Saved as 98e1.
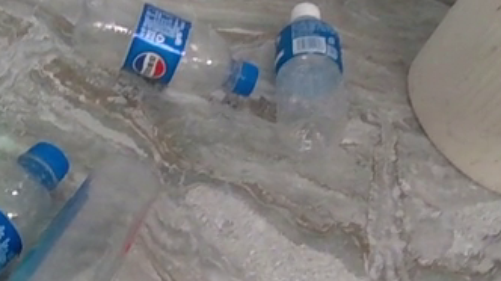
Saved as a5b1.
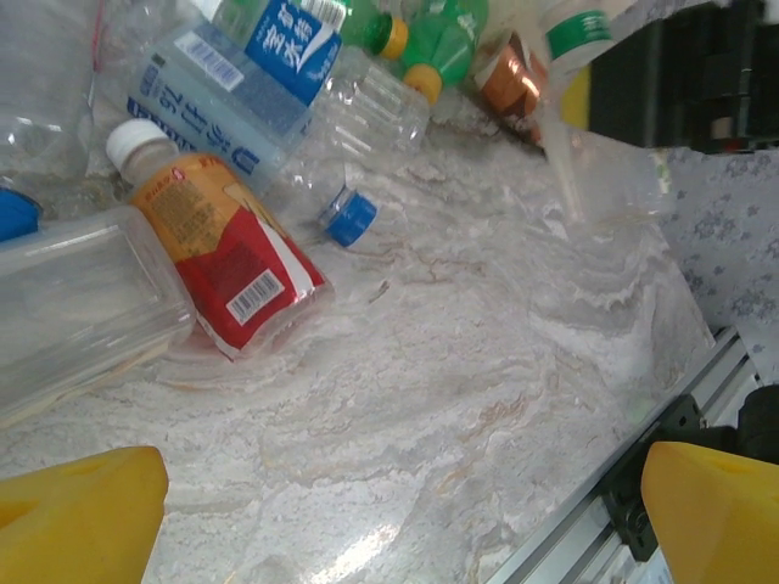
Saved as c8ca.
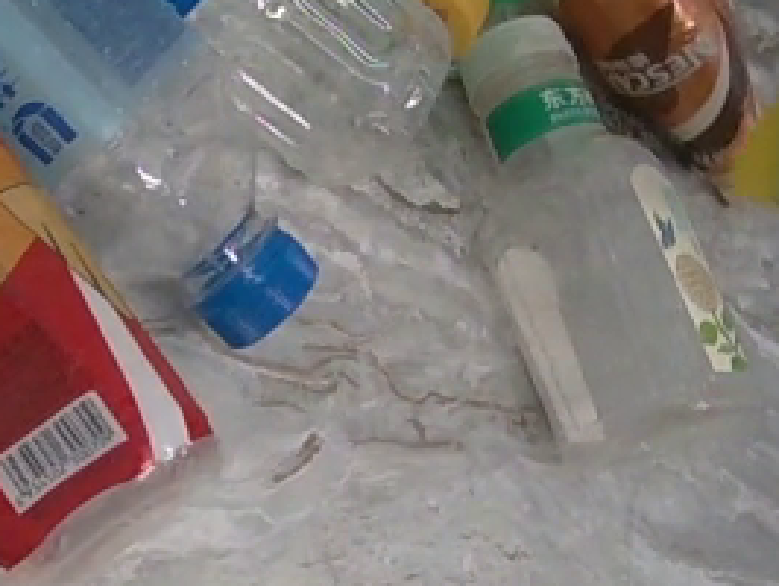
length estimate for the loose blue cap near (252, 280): 3.1 cm
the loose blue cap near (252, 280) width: 1.9 cm
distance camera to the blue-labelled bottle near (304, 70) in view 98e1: 53.1 cm
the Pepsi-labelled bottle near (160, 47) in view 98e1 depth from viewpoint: 48.0 cm
